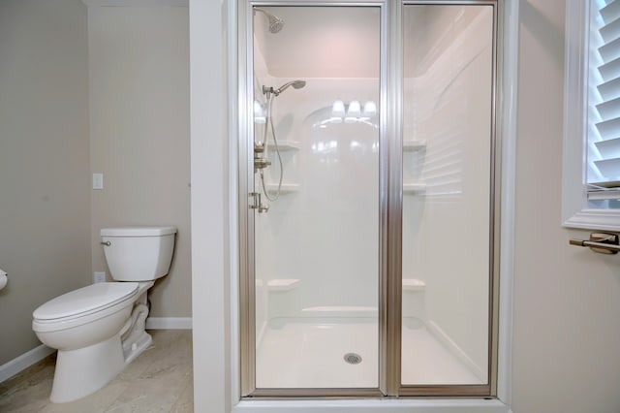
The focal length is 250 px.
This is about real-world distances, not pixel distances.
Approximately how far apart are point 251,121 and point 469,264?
131 centimetres

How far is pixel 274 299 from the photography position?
1.73 metres

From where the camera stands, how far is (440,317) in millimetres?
1478

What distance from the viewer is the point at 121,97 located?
6.00 ft

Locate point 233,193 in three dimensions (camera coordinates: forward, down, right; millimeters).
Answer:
(1078, -57, -330)

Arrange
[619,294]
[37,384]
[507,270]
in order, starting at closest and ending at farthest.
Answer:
[619,294] < [507,270] < [37,384]

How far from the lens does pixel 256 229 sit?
1196 mm

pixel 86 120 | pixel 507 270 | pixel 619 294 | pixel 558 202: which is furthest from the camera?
pixel 86 120

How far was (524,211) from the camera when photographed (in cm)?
100

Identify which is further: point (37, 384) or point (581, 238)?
point (37, 384)

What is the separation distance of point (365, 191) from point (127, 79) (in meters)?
1.93

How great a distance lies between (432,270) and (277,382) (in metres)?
1.03

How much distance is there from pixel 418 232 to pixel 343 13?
1202mm

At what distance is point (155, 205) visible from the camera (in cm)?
186

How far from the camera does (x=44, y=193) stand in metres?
1.54

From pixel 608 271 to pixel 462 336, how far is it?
0.82 m

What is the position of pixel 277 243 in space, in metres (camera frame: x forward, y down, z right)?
(1.76, 0.27, -0.23)

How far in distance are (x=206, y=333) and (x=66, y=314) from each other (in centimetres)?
71

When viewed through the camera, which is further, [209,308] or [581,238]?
[209,308]

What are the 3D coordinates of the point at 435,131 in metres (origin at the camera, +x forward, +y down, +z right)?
(1.42, -0.43, 0.72)

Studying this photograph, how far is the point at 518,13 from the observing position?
1.02m

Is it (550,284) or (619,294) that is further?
(550,284)

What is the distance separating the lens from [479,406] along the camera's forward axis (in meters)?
1.08
